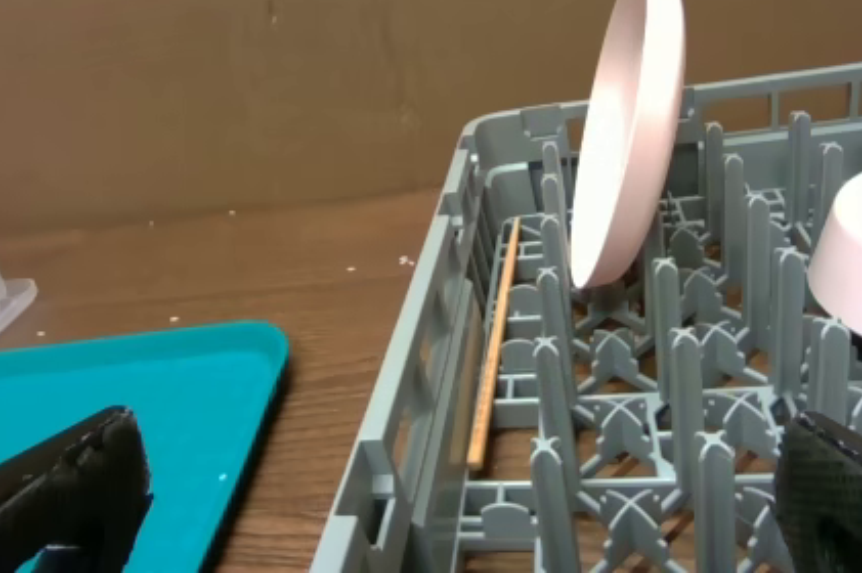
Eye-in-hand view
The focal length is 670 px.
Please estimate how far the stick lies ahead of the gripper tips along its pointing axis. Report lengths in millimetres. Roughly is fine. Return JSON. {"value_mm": 344}
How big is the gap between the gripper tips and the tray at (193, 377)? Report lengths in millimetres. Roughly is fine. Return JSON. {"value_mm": 400}
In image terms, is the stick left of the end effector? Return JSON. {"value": false}
